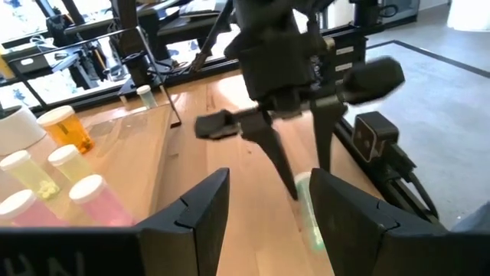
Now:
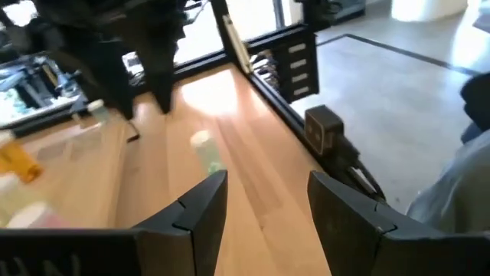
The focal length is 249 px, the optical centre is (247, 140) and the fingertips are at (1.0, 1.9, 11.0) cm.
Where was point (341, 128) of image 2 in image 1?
[395, 136]
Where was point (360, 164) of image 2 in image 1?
[414, 177]
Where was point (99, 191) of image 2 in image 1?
[144, 171]
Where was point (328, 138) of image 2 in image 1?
[379, 146]
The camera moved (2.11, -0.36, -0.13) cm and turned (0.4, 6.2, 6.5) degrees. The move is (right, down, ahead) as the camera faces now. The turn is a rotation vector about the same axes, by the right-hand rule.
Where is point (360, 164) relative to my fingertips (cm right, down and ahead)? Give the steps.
In image 1: (414, 177)
Lens distortion: small
Without the rotation = (414, 177) rotated by (-0.4, -6.2, -6.5) degrees = (381, 160)
Disparity in x = 381 − 360 = 21 px
Pixels from centre = 381 − 247 = 134 px
Depth = (focal length × move right − pixels from centre × move ahead) ÷ disparity = (249 × 2.11 − 134 × (-0.13)) ÷ 21 = (525.39 − (-17.42)) ÷ 21 = 542.81 ÷ 21 = 25.8 cm
Right of the camera ≈ 11.9 cm
Down from the camera ≈ 2.5 cm
From the fingertips = (right, down, depth) − fingertips = (11.9, 2.5, 25.8) − (1.0, 1.9, 11.0) = (10.9, 0.6, 14.8) cm
Between the fingers? no
